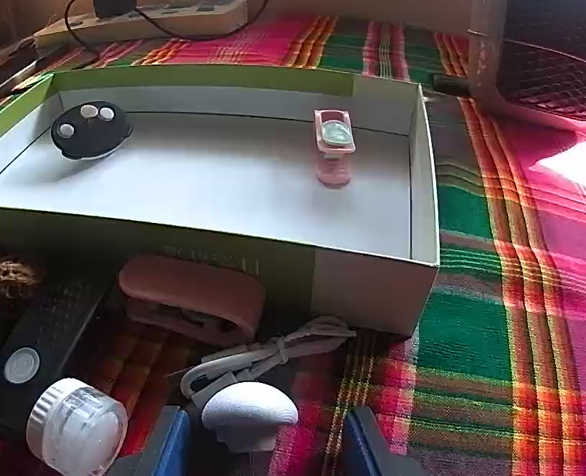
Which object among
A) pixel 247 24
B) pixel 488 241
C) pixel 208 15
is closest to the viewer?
pixel 488 241

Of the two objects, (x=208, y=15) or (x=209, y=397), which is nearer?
(x=209, y=397)

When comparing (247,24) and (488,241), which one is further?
(247,24)

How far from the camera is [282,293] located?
14.6 centimetres

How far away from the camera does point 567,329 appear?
154mm

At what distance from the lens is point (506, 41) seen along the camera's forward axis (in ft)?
0.83

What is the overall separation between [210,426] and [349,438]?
0.123ft

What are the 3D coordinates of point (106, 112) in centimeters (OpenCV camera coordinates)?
(-10.7, -7.7, 23.8)

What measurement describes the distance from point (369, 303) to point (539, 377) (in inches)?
2.79

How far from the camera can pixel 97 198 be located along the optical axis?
0.21 meters

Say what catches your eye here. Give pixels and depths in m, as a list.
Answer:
- white knob (251, 412): 0.105 m

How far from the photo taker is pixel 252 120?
0.26m

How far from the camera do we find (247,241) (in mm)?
134

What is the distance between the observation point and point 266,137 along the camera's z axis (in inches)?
9.69

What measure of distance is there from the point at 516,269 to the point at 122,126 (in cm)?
21.9

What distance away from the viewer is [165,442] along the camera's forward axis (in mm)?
90

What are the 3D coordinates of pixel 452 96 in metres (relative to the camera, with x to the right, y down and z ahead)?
(0.125, -0.114, 0.319)

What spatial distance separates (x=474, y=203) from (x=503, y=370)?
9.9 cm
